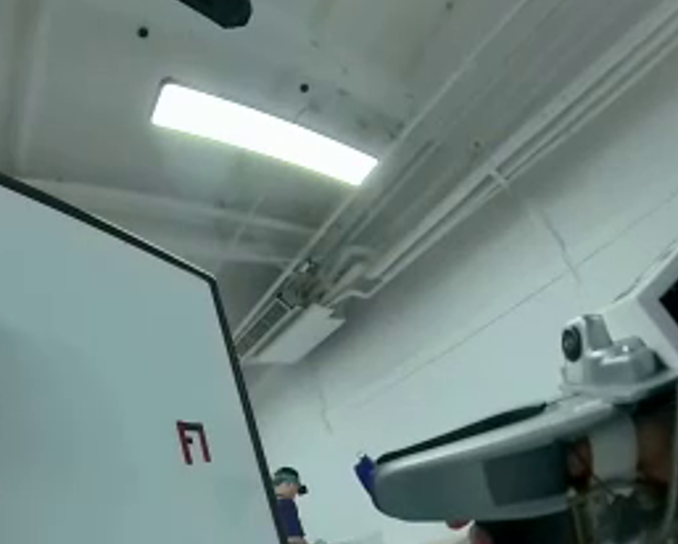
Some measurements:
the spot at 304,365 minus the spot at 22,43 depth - 2.52 meters.
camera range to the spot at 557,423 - 0.14 meters.
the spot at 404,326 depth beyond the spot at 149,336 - 3.07 meters.
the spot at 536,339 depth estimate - 2.84 meters.
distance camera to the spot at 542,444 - 0.14 meters.
